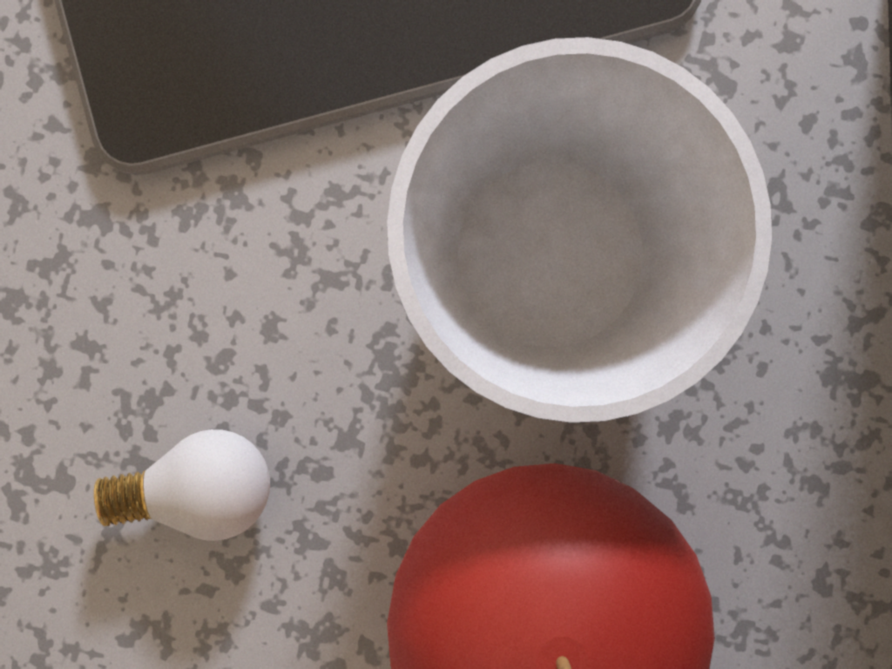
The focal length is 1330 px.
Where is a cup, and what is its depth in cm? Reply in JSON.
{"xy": [579, 229], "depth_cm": 32.4}
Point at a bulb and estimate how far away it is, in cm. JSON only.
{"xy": [192, 488], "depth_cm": 30.2}
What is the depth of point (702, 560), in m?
0.328
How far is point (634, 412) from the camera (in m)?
0.252
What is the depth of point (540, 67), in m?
0.258
